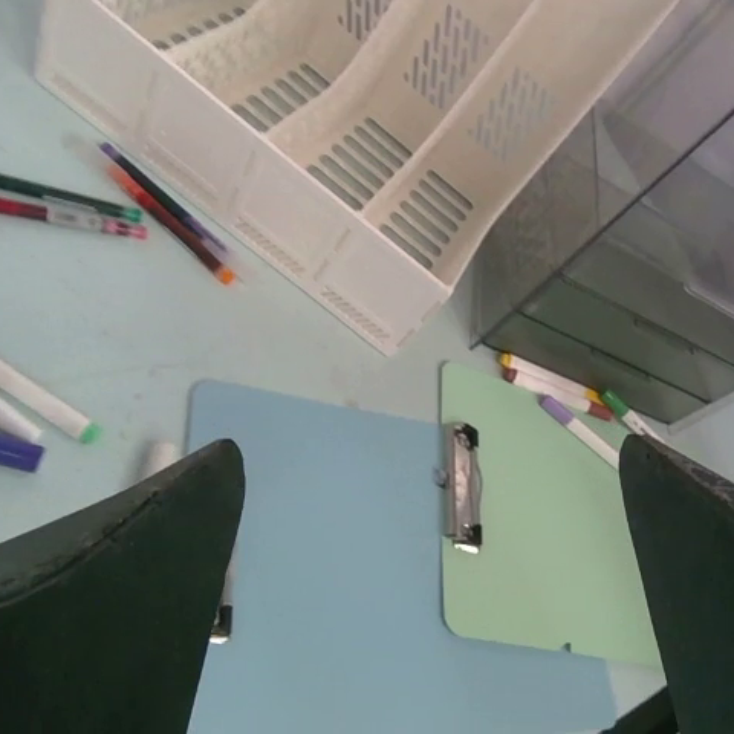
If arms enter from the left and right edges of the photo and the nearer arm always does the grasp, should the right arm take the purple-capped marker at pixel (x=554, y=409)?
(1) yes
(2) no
(1) yes
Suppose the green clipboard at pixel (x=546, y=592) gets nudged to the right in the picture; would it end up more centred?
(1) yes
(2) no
(2) no
